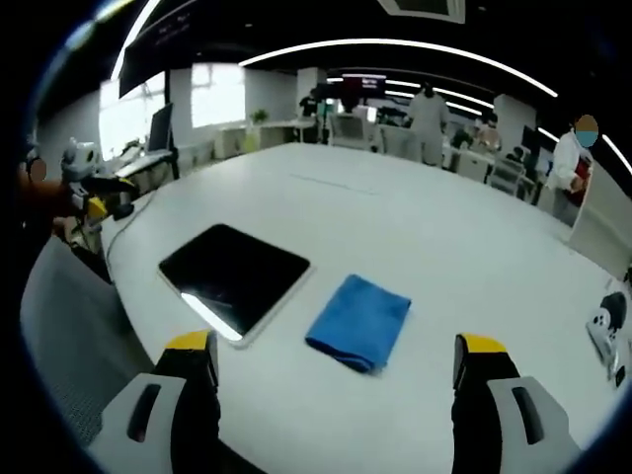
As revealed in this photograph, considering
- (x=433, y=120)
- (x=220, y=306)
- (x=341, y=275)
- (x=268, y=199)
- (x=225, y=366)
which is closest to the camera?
(x=225, y=366)

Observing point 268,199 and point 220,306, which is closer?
point 220,306

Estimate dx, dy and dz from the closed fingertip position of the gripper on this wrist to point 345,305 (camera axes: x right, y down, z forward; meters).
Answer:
(0.007, 0.015, 0.096)

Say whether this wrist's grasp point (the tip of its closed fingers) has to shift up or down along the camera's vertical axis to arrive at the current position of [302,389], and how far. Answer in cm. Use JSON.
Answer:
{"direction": "down", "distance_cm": 8.1}

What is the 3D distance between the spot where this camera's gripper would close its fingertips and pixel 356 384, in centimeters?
8.8

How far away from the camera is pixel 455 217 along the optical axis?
1.525 ft

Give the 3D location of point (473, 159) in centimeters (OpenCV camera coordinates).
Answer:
(188.7, -107.9, 208.6)

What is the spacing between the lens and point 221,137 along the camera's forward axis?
12.529ft

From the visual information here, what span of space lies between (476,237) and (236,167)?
86.1 centimetres

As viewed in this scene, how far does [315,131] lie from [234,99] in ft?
8.05

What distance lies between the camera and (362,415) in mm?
136

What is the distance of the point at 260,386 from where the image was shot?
0.507ft

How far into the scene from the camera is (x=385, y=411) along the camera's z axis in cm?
13.8

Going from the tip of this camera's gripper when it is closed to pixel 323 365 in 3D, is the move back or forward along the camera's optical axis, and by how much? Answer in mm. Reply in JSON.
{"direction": "forward", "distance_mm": 51}

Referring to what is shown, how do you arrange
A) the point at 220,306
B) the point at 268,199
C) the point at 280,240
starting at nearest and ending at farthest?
the point at 220,306, the point at 280,240, the point at 268,199

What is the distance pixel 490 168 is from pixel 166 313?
3202 mm

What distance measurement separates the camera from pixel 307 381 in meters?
0.16

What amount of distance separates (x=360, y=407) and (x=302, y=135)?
435.3 cm

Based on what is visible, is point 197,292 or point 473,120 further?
point 473,120

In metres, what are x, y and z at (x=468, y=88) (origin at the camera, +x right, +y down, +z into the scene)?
(3.652, -4.022, 3.379)

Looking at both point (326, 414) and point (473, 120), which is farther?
point (473, 120)

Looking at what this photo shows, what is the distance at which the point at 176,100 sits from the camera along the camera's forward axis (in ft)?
9.12

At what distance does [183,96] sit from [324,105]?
3197 millimetres

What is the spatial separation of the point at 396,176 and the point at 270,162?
513mm

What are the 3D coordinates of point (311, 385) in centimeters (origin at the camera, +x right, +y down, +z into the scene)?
(-1.6, 13.4, 16.1)

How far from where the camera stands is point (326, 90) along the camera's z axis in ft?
11.25

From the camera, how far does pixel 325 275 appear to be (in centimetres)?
28.6
